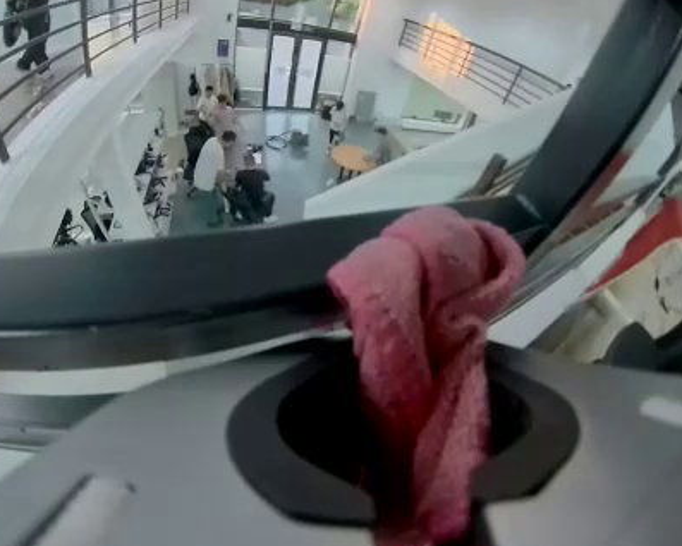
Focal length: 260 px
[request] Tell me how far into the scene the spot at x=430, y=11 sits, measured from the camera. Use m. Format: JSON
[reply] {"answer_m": 4.226}
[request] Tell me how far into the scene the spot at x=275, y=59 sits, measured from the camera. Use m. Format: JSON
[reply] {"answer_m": 5.529}
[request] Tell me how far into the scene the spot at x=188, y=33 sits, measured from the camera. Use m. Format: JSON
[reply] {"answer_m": 3.016}
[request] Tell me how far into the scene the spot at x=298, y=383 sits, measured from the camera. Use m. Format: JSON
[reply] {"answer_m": 0.089}
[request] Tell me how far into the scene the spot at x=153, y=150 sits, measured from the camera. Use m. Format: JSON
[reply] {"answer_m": 2.794}
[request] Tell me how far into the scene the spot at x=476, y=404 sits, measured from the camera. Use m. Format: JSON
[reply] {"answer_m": 0.090}
